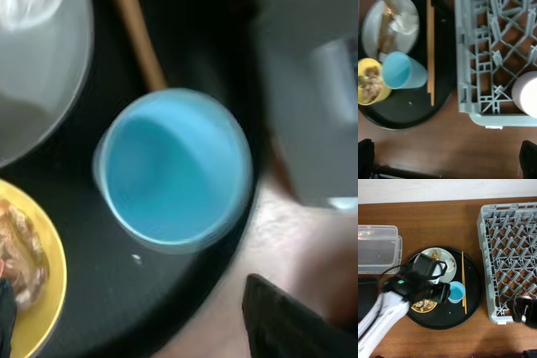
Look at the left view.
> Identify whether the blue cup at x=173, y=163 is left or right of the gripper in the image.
right
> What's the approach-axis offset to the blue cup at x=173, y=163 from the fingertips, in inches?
about 5.0 in
